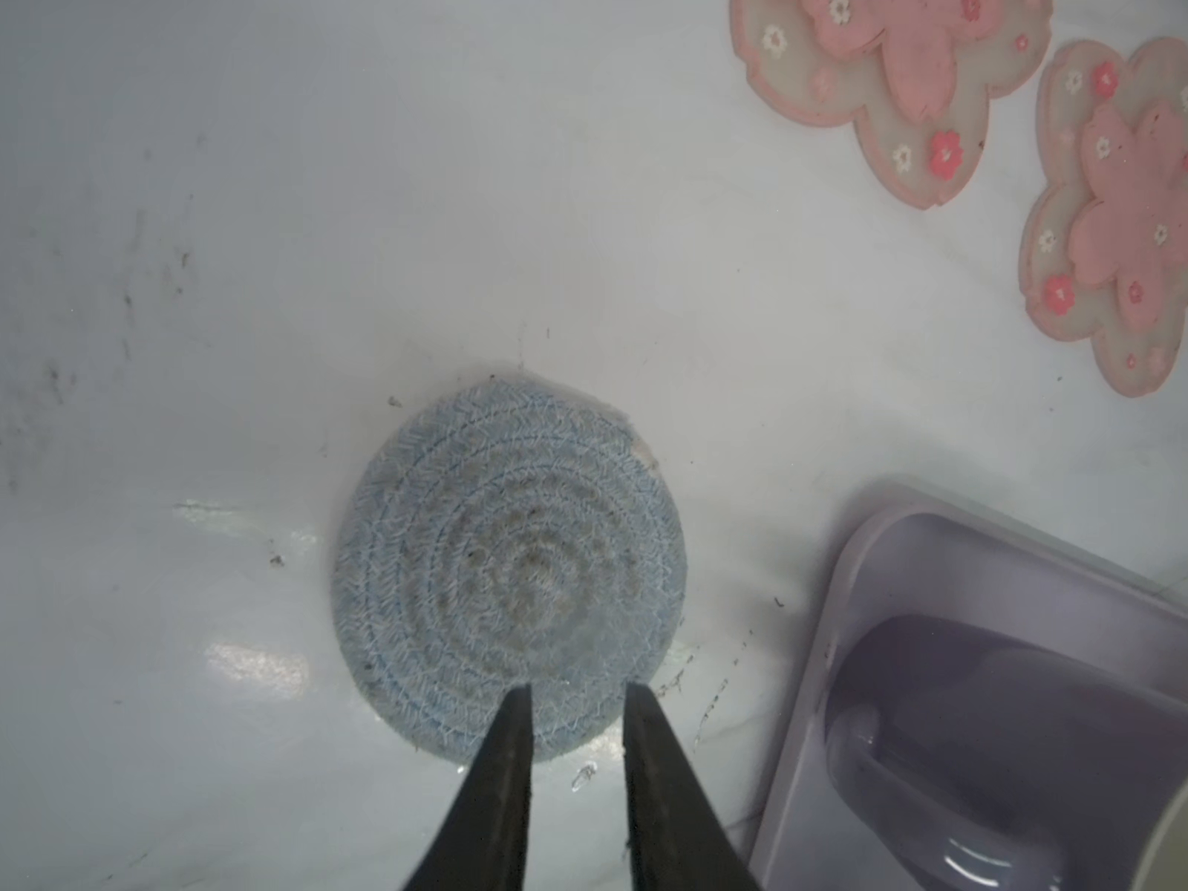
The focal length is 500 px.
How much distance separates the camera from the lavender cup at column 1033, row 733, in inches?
The lavender cup at column 1033, row 733 sits about 5.4 inches away.

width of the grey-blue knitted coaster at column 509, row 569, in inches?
Close to 4.2 inches.

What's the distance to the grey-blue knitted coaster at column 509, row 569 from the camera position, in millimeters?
It's roughly 151 millimeters from the lens.

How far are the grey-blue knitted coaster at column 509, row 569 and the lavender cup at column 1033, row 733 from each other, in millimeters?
Best guess: 152 millimeters.

